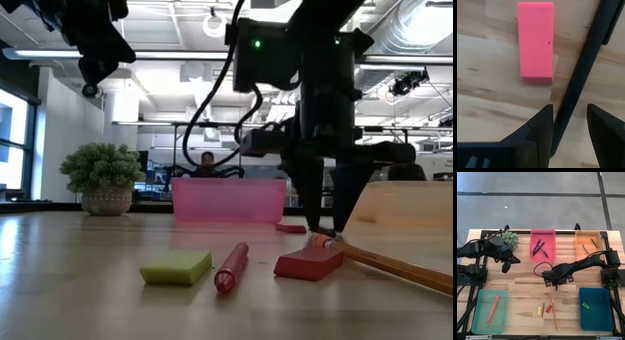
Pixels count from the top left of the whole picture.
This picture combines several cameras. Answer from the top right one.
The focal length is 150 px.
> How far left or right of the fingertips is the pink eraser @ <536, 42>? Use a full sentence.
Seen from the wrist camera, the pink eraser @ <536, 42> is offset from the fingertips by 23 millimetres left.
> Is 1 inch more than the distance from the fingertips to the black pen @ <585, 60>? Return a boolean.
false
